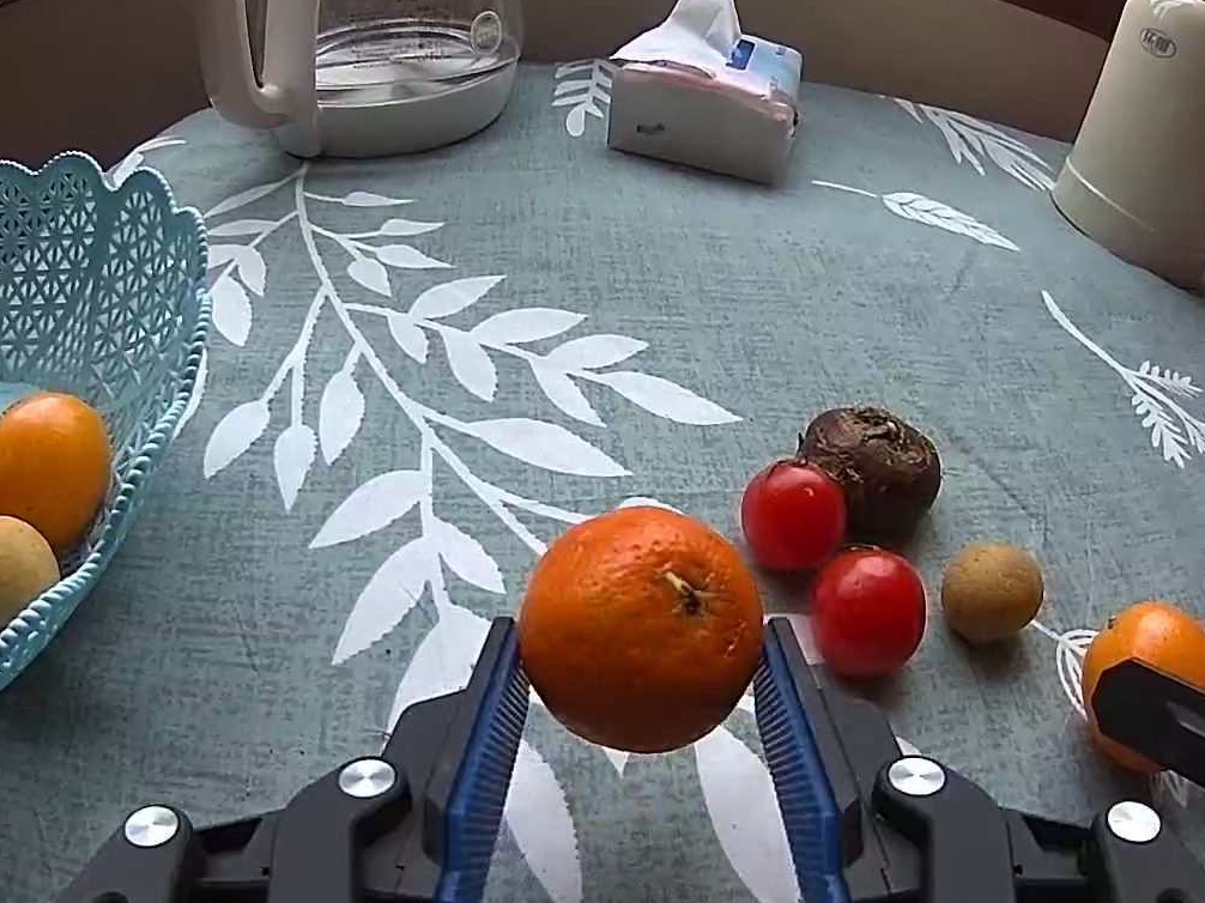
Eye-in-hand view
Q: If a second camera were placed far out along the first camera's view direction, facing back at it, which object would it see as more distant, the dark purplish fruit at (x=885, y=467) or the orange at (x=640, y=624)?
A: The orange.
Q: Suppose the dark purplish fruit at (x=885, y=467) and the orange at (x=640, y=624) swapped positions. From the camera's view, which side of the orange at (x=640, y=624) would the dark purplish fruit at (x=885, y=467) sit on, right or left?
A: Left.
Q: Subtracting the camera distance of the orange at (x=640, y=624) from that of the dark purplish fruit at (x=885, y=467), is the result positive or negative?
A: Positive.
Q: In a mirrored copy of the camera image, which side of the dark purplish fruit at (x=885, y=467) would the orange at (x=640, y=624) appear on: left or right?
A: Right.
